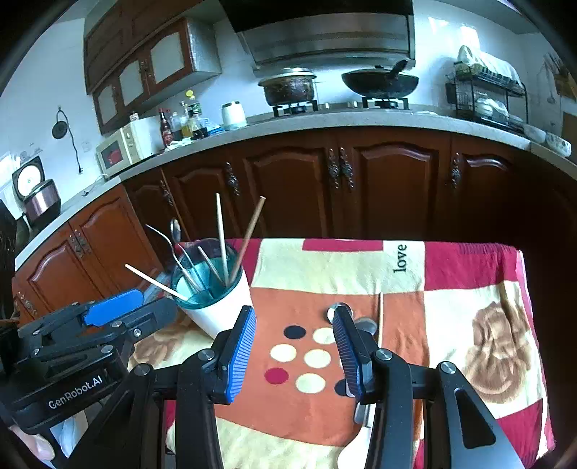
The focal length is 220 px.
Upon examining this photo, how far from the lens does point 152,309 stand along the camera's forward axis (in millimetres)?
118

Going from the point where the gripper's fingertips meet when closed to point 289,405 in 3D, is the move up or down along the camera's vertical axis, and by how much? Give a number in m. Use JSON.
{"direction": "down", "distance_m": 0.164}

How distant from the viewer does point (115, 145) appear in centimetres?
101.3

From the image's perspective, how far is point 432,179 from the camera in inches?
24.61

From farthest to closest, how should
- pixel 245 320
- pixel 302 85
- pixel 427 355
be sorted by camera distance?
1. pixel 302 85
2. pixel 427 355
3. pixel 245 320

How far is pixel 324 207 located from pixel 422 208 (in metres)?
0.375

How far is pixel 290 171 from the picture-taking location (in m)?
0.763

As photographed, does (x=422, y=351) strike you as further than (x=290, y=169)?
No

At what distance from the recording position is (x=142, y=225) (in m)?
1.160

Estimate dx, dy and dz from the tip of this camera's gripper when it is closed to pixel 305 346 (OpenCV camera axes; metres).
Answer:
(0.023, 0.103, 0.197)

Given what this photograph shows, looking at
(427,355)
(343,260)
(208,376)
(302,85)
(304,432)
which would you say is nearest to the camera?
(208,376)

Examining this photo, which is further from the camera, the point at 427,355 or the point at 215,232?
the point at 215,232

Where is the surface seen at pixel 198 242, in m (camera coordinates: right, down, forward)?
(-0.153, -0.022, 0.346)

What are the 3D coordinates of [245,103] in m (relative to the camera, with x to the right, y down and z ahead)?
(-0.273, -0.919, 1.090)

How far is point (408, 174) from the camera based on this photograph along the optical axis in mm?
647

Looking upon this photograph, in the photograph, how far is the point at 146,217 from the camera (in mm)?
1104

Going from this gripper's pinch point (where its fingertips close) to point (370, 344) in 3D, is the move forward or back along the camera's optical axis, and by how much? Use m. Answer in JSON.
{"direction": "back", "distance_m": 0.042}

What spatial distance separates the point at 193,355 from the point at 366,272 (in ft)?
1.207

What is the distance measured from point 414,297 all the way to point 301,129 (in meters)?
0.606

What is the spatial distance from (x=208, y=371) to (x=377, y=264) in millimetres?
376

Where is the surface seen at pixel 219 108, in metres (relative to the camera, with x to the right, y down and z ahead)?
(-0.451, -0.938, 1.135)

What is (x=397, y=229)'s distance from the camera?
783mm

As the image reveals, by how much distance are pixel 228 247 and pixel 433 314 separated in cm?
36.0

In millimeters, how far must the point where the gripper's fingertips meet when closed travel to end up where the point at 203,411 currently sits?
83

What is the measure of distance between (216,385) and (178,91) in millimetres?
1666

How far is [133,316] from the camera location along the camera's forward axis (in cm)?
10.5

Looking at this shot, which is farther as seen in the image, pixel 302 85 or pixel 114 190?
pixel 114 190
